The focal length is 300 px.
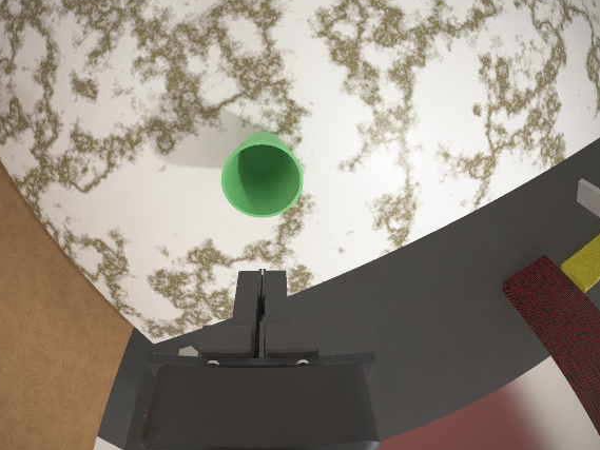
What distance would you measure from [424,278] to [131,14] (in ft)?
6.353

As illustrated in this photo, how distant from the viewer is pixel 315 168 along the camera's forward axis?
384 mm

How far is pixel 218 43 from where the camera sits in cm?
29.3

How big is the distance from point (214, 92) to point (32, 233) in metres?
0.498

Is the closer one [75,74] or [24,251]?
[75,74]

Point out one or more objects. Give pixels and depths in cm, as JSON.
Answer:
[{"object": "cup", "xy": [262, 176], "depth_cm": 36.3}]

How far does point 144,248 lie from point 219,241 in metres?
0.123

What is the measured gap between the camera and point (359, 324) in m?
1.936

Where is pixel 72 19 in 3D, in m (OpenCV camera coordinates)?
(-0.290, -0.267, 0.237)

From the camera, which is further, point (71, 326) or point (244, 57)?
point (71, 326)

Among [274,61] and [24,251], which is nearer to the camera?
[274,61]

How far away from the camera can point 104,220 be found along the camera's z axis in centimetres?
38.6

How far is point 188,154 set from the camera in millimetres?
356

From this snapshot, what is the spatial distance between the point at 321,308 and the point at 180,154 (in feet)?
5.282

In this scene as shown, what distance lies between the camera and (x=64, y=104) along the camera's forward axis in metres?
0.293

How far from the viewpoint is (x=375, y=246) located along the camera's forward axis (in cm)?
45.7

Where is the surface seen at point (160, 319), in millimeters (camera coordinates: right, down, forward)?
(-259, 178, 496)

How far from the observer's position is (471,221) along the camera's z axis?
1.616 metres
